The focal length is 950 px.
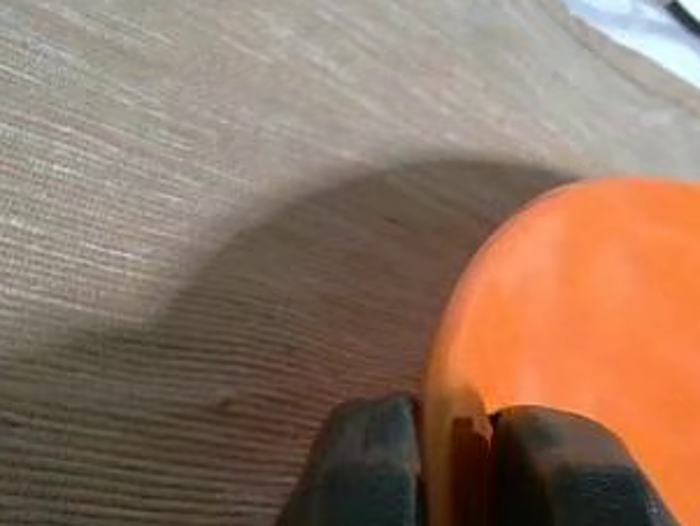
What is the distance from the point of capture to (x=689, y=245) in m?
0.165

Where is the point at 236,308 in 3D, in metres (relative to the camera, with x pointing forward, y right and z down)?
(0.120, -0.015, 0.006)

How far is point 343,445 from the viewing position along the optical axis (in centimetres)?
8.2

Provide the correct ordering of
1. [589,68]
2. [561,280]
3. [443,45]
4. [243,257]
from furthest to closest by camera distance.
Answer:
[589,68]
[443,45]
[561,280]
[243,257]

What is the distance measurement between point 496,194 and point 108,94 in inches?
2.95

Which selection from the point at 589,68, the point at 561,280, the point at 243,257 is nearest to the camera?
the point at 243,257

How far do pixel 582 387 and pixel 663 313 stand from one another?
2.5cm

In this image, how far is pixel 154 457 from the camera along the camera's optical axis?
10.0 cm

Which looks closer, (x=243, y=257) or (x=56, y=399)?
(x=56, y=399)

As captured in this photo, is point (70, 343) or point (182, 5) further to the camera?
point (182, 5)

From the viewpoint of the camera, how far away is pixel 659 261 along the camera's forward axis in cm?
16.2

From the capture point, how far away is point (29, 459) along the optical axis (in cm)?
9.3

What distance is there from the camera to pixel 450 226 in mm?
158

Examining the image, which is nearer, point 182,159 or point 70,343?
point 70,343

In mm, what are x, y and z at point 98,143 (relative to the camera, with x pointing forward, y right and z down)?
(120, -32, -15)

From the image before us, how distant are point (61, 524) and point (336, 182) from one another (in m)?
0.073

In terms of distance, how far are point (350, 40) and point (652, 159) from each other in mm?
107

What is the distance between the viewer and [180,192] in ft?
0.410

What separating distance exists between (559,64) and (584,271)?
10.8 centimetres

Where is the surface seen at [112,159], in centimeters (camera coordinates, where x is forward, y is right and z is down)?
(12.0, -3.0, -1.3)

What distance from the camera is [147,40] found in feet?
0.454

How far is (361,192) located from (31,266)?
0.060 meters

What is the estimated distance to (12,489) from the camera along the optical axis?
0.090 meters
